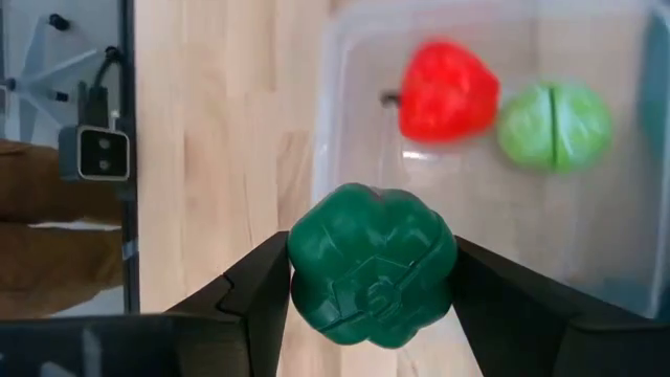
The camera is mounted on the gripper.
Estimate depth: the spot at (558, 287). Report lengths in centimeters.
7.2
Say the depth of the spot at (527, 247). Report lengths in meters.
0.214
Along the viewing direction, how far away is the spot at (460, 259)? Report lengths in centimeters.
9.6
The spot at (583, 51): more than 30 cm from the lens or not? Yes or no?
no
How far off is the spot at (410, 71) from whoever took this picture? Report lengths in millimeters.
183
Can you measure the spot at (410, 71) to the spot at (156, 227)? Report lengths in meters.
0.260
